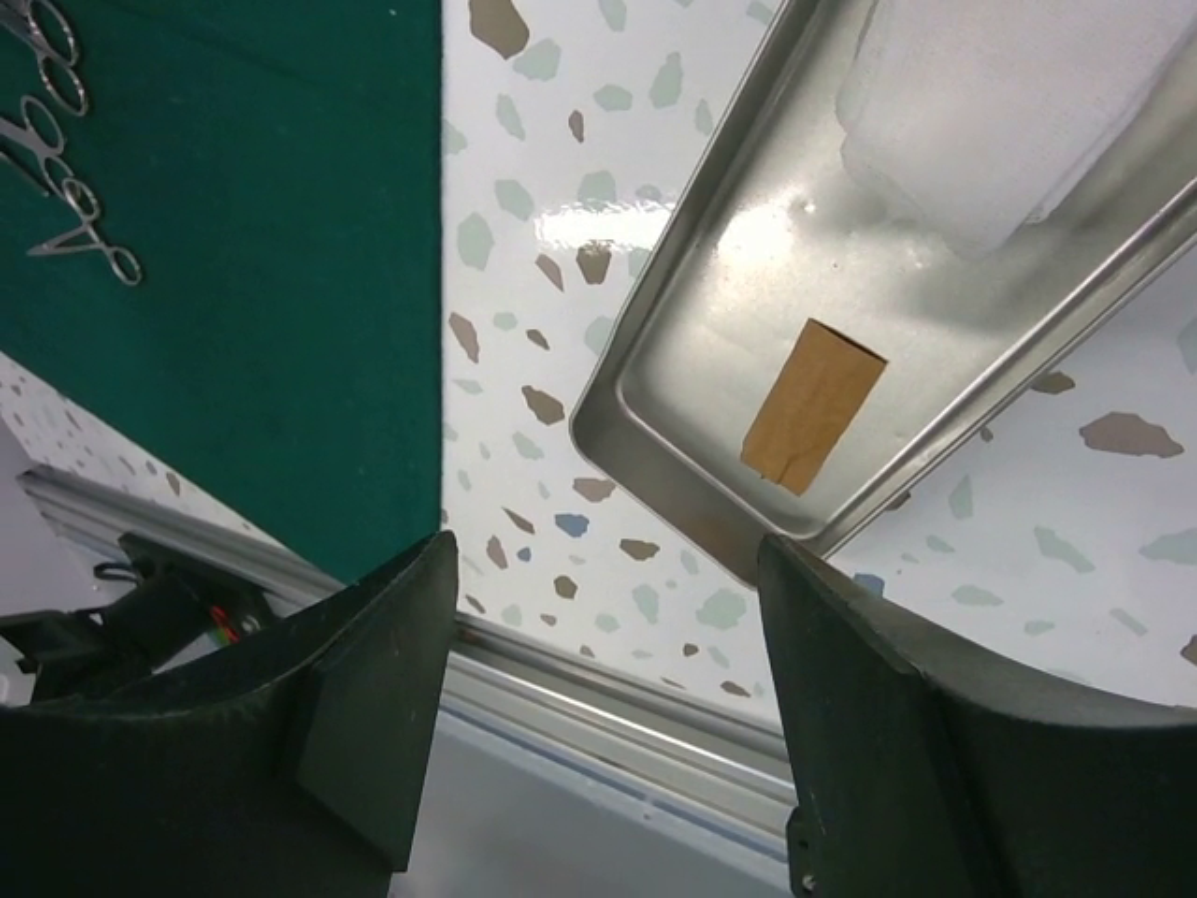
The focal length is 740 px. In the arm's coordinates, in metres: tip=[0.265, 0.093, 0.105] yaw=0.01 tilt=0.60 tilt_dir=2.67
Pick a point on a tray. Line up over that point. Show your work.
Tray: pixel (775, 244)
Where the gripper would land: (778, 360)
Offset right in the picture: about -0.005 m
Offset up in the picture: about 0.034 m
Picture right, in the arm's axes = (cos(yaw), sin(yaw)) = (cos(0.01), sin(0.01)) = (1.000, 0.010)
Picture up, in the arm's axes = (-sin(yaw), cos(yaw)) = (-0.010, 1.000)
Move = offset right * picture right + offset up * picture up = -0.005 * (1.000, 0.010) + 0.034 * (-0.010, 1.000) = (-0.005, 0.034) m
New position = tip + move = (0.265, 0.093) + (-0.005, 0.034) = (0.260, 0.127) m
Distance to move = sqrt((-0.005)^2 + 0.034^2) = 0.034 m
Lined up to begin with (within 0.02 m)? 0.034 >= 0.02, so no
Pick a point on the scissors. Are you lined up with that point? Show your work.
Scissors: pixel (57, 60)
Where the gripper would land: (778, 360)
Offset right in the picture: about -0.337 m
Offset up in the picture: about 0.061 m
Picture right, in the arm's axes = (cos(yaw), sin(yaw)) = (cos(0.01), sin(0.01)) = (1.000, 0.010)
Picture up, in the arm's axes = (-sin(yaw), cos(yaw)) = (-0.010, 1.000)
Move = offset right * picture right + offset up * picture up = -0.337 * (1.000, 0.010) + 0.061 * (-0.010, 1.000) = (-0.338, 0.058) m
New position = tip + move = (0.265, 0.093) + (-0.338, 0.058) = (-0.073, 0.151) m
Distance to move = sqrt((-0.338)^2 + 0.058^2) = 0.343 m
Lined up (within 0.02 m)? 0.343 >= 0.02, so no
